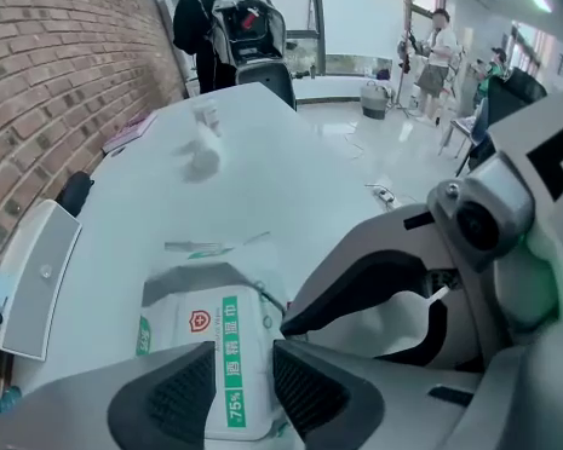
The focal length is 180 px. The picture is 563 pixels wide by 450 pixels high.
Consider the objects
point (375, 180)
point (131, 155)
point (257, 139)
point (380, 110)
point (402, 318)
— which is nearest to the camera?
point (402, 318)

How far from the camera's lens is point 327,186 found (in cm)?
24.4

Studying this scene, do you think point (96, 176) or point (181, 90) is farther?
point (181, 90)

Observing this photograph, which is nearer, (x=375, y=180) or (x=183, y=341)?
(x=183, y=341)

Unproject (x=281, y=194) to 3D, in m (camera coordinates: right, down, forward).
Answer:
(0.000, -0.039, 0.234)

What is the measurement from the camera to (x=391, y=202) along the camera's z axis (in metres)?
1.460

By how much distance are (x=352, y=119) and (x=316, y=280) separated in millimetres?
3148

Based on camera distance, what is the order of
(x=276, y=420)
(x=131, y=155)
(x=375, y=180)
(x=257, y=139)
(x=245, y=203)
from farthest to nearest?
(x=375, y=180), (x=131, y=155), (x=257, y=139), (x=245, y=203), (x=276, y=420)

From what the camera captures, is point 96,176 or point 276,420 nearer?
point 276,420

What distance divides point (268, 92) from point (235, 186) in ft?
1.888

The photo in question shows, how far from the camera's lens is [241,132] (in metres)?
0.373

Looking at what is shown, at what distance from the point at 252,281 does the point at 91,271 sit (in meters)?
0.238

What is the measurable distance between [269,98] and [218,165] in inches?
16.78

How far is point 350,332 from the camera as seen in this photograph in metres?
0.130

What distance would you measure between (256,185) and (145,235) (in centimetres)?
16.2

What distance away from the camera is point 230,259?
0.399ft

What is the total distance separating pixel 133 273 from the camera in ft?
0.521

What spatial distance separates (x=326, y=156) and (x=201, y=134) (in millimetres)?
203

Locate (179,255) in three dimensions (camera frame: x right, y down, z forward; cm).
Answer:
(-7.9, 2.3, 12.6)

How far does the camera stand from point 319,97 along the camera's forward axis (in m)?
2.985

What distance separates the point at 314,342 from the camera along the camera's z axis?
12.3 cm

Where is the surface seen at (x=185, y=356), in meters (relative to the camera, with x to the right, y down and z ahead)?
(-0.046, 0.065, 0.068)

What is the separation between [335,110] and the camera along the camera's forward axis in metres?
2.805
